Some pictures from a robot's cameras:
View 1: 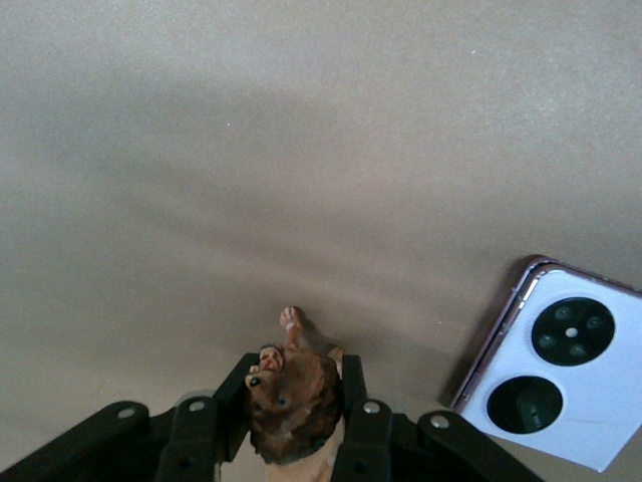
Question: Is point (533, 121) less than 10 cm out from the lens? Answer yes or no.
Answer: no

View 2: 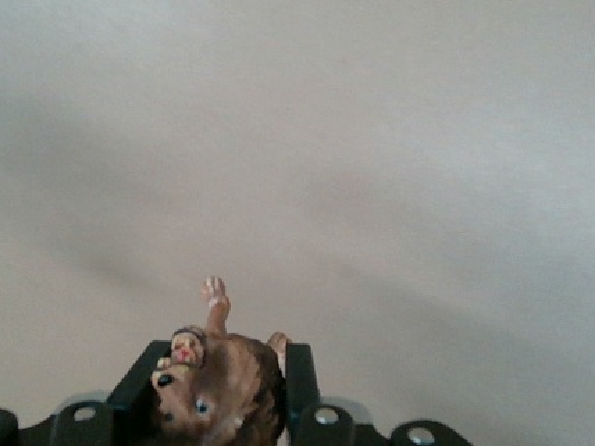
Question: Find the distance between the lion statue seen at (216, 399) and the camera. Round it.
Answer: It's 12 cm away.

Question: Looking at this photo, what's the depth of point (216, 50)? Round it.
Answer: About 32 cm from the camera.

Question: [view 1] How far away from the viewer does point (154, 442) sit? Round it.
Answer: Depth: 11 cm.

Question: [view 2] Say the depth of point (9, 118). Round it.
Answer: Estimated at 33 cm.

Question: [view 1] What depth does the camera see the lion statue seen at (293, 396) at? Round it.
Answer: The camera is 12 cm from the lion statue seen at (293, 396).

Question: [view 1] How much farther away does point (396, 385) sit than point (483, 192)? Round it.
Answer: About 3 cm further away.

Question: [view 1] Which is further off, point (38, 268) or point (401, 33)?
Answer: Point (38, 268) is the more distant one.

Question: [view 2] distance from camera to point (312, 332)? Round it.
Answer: I'd estimate 36 cm.

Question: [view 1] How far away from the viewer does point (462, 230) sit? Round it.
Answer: Depth: 16 cm.

